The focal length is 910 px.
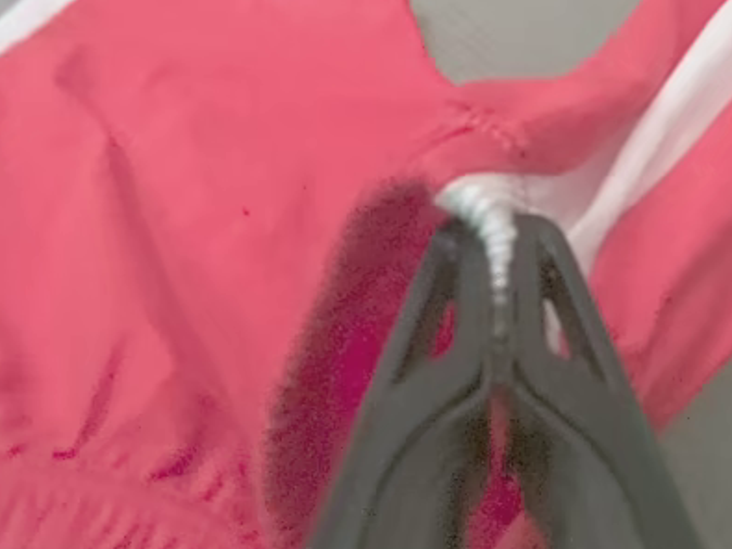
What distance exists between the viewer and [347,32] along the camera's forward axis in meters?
0.363

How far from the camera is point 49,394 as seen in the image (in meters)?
0.212

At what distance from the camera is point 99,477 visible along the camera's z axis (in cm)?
19.4

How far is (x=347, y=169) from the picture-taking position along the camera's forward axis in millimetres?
285

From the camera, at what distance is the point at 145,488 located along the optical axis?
19.4cm

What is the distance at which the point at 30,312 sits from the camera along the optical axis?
0.757ft

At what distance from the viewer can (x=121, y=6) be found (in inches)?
14.01

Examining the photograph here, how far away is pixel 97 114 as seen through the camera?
294 mm
